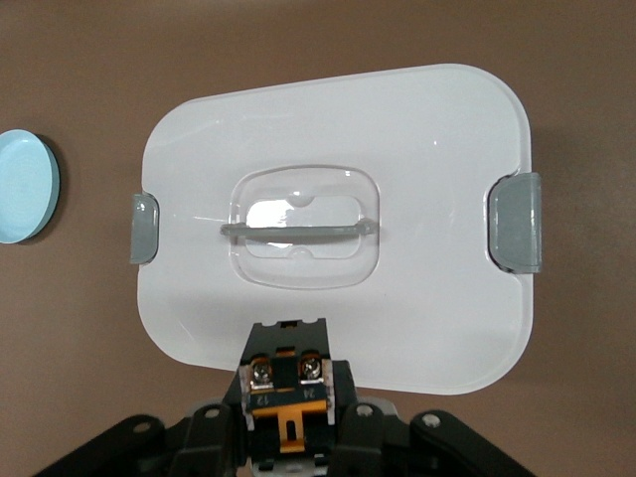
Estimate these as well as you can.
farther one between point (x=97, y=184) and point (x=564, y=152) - Point (x=97, y=184).
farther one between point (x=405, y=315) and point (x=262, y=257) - Point (x=262, y=257).
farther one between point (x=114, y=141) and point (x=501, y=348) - Point (x=114, y=141).
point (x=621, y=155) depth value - 14 in.
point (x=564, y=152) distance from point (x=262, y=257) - 12 in.
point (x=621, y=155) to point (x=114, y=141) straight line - 25 in.
